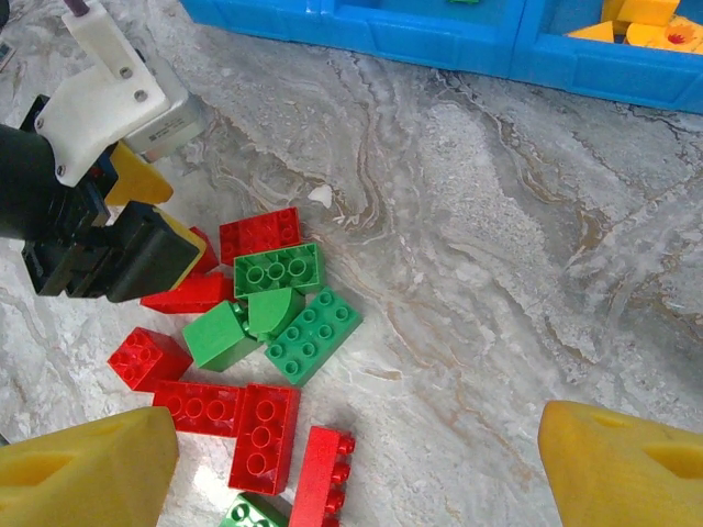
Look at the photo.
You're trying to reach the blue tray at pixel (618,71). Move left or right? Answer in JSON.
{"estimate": "right"}
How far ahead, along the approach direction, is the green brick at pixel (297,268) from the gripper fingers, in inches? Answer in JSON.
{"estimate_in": 8.3}
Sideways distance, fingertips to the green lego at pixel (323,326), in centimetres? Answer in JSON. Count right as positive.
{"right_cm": -2.0}
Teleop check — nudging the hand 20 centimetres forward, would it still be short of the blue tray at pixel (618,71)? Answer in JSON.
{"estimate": true}
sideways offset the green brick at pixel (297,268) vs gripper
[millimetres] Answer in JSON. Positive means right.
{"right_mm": -41}
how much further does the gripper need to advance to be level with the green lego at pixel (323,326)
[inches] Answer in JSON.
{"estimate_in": 6.8}
